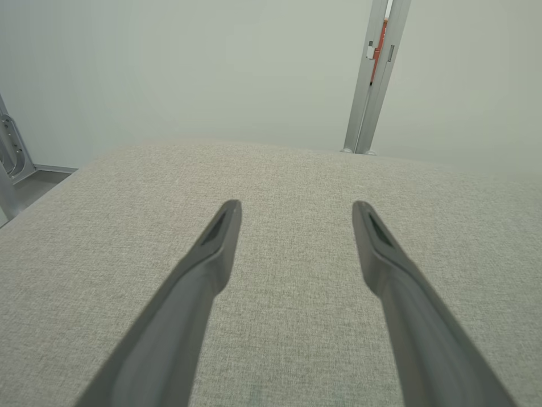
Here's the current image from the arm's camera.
From the camera, how far is pixel (538,254)? Use inches.

9.8

depth from camera for pixel (1,69)
Use inches.

28.9

Camera-to-pixel (334,357) range? Use inches.

7.0

Compared with pixel (254,70), is pixel (520,238) farther from the camera?

no

Which is the more faraway one, pixel (260,146) or pixel (186,130)?

pixel (186,130)

Judging from the image, how far is pixel (538,254) from pixel (254,70)? Use inches.

24.8

